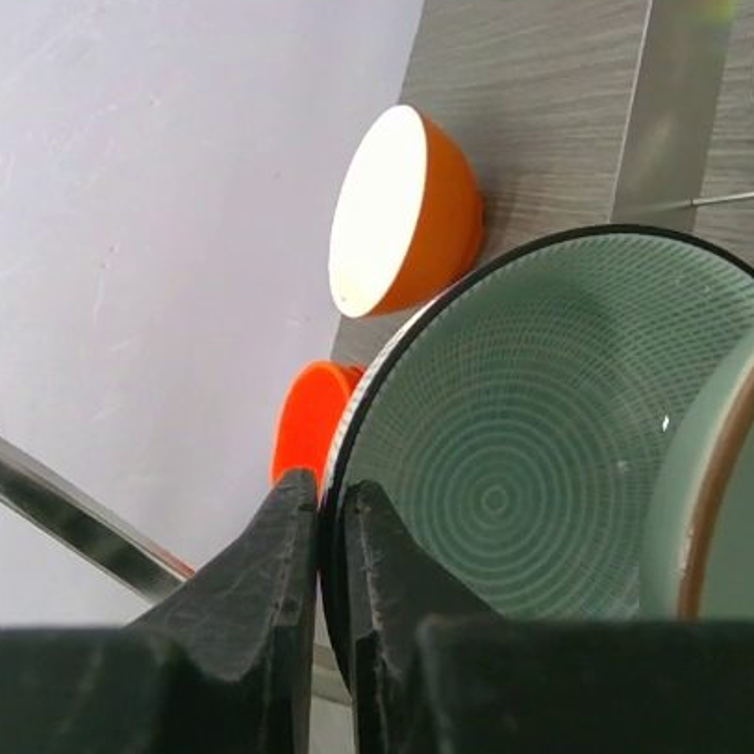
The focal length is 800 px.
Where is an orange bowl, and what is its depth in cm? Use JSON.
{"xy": [408, 204], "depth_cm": 41.1}
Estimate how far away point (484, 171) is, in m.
0.450
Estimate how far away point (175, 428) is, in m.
0.674
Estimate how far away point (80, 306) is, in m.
0.618
